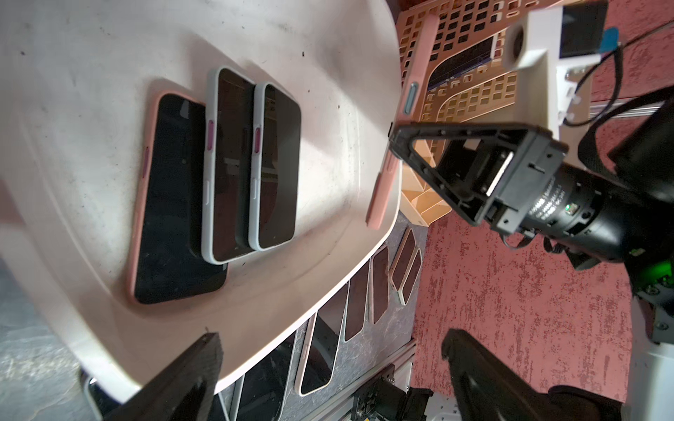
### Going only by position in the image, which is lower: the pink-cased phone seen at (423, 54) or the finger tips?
the finger tips

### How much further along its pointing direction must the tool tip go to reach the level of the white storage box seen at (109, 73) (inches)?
about 4.3 in

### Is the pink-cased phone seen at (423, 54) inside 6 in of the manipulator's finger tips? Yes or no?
no

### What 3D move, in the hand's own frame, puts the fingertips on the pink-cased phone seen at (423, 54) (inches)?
right 2.5 in / up 4.1 in / forward 5.4 in

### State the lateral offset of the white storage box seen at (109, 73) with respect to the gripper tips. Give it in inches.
left 5.7 in

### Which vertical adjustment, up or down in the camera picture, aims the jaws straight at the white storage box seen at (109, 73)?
up

